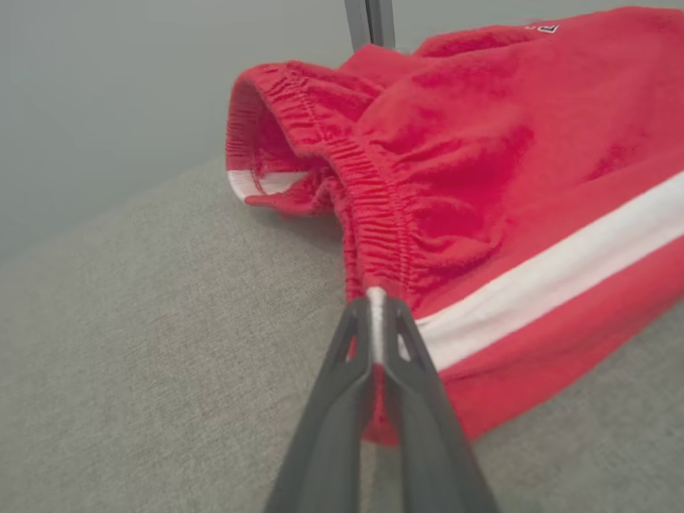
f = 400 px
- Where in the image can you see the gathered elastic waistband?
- (361, 205)
